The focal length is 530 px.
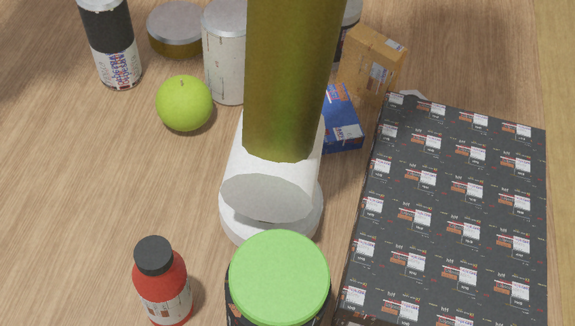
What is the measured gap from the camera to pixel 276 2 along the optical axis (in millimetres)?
317

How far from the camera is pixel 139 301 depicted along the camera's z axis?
528 millimetres

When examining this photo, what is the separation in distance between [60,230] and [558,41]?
2.12 metres

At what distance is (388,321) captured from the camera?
0.48m

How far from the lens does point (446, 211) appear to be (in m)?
0.55

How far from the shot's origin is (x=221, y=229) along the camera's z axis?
0.58 metres

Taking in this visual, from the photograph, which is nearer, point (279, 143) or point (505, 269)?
point (279, 143)

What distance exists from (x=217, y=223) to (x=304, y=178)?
0.16m

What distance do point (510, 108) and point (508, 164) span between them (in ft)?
0.49

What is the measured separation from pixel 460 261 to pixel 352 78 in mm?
276

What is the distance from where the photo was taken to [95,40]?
23.81 inches

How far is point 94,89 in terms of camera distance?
2.213 feet

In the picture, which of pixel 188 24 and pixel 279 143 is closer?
pixel 279 143

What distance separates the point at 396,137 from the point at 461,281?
17.4 cm

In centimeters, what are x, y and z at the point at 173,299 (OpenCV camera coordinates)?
(-9.8, 11.7, 45.5)

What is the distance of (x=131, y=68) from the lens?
65.4cm

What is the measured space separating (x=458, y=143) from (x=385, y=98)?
0.324 ft

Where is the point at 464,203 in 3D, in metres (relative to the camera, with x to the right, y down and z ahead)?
(0.185, 0.042, 0.556)

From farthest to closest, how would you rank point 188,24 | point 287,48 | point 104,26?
point 188,24 > point 104,26 > point 287,48

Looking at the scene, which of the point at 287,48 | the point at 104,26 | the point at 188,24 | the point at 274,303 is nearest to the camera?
the point at 287,48

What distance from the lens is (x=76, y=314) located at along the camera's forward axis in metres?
0.52

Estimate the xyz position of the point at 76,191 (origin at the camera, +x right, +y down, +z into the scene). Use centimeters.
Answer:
(-23.5, 3.1, 59.2)

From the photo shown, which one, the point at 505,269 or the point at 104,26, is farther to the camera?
the point at 104,26
